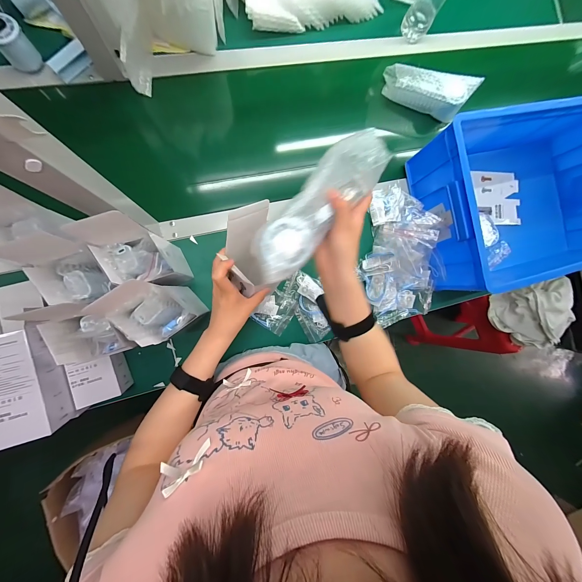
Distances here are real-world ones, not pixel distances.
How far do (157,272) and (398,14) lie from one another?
82.5cm

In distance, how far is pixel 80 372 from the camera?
1.440ft

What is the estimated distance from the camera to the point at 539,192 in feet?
2.411

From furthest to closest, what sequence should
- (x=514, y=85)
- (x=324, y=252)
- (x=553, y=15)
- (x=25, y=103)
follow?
(x=514, y=85) → (x=553, y=15) → (x=25, y=103) → (x=324, y=252)

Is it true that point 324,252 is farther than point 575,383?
No

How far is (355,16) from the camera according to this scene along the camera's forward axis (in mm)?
595

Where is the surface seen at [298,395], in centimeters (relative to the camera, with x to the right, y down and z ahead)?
(0.9, 11.3, 27.1)

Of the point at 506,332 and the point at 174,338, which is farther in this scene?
the point at 506,332

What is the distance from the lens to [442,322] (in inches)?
63.72

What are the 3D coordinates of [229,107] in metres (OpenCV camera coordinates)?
(-0.191, -0.571, 0.777)

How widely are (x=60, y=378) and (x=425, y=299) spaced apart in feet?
2.463

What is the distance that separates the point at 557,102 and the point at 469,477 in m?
0.698

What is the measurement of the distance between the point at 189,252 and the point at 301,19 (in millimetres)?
569

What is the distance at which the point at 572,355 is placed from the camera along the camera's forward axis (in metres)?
1.553

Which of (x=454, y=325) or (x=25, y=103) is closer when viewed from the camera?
(x=25, y=103)

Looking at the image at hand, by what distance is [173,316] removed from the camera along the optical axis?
0.403 metres

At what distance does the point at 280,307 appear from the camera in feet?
1.864

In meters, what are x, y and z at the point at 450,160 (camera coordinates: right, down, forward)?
(0.315, -0.258, 0.496)

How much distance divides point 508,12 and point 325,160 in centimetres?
119.6

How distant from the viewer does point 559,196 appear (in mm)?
691

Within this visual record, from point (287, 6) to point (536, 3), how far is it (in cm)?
82.3

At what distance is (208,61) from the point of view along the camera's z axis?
553mm

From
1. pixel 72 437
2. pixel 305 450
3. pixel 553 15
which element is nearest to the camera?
pixel 305 450
